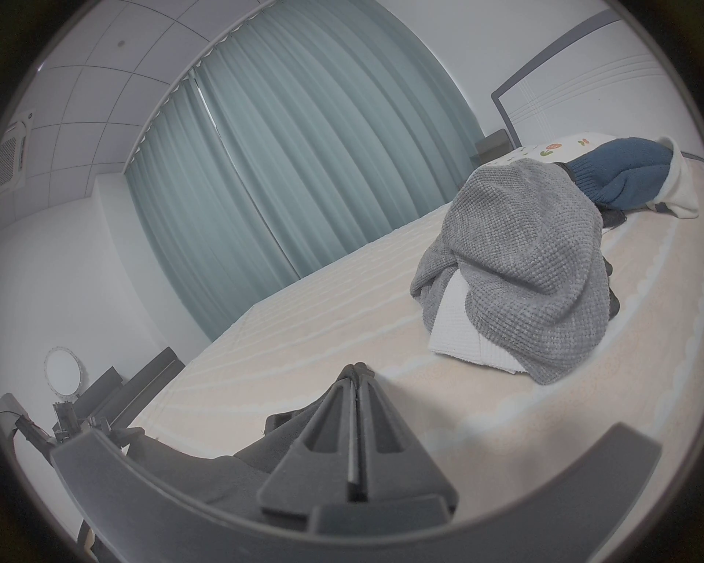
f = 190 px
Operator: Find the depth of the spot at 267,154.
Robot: ~114cm
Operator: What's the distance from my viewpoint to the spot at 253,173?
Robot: ~120cm
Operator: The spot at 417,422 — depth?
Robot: ~12cm
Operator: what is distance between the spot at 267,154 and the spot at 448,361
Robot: ~156cm
